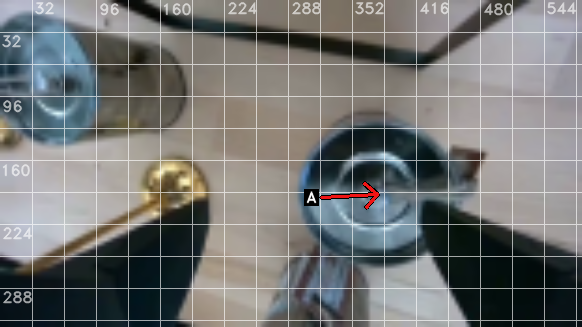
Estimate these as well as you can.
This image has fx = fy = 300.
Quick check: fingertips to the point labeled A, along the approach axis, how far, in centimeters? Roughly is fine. 3cm
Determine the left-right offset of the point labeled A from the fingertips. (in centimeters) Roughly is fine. right: 3cm
